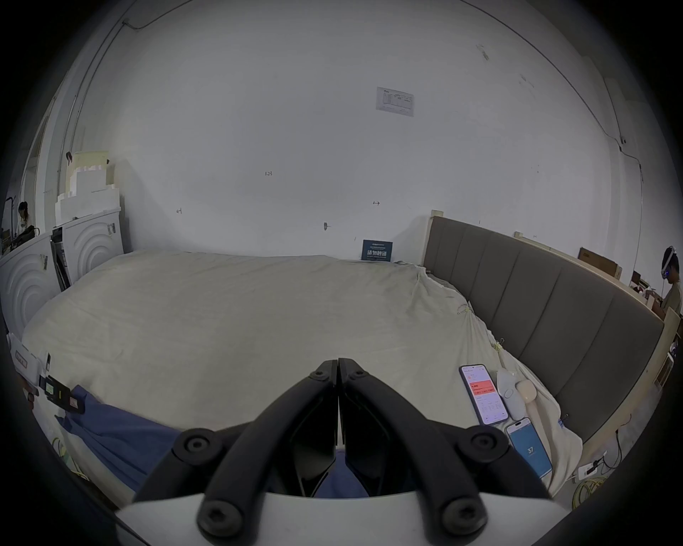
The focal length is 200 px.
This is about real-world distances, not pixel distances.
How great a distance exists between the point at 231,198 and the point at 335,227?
25.26 inches

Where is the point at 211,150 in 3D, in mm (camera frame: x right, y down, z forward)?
(-773, -734, 891)

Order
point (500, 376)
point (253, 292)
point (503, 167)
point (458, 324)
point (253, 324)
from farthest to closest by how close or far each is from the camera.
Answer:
point (503, 167) → point (253, 292) → point (458, 324) → point (253, 324) → point (500, 376)

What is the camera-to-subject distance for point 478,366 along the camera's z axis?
38.5 centimetres

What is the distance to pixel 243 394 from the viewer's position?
1.013 ft

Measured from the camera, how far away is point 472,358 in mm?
413

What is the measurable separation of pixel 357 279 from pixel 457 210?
0.82 metres

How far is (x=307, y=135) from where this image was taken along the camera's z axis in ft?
3.02

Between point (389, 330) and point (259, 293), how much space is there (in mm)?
445

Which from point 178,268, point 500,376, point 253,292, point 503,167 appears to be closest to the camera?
point 500,376

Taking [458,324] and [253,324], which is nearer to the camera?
[253,324]

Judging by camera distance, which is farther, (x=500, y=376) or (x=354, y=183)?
(x=354, y=183)

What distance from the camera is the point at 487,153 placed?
0.96 m

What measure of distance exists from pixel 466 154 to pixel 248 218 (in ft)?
4.58

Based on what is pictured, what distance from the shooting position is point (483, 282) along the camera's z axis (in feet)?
1.91

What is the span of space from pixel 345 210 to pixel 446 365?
0.92m

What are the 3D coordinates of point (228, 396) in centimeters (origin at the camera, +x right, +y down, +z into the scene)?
(-21.3, 23.1, 29.5)

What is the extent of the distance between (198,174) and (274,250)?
70.5cm

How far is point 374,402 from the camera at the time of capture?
0.214 ft

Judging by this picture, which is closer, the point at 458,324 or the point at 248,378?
the point at 248,378

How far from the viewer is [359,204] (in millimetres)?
1079

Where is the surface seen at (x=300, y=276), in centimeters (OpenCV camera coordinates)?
(-17.4, 1.2, 83.8)

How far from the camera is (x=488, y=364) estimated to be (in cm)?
38.8
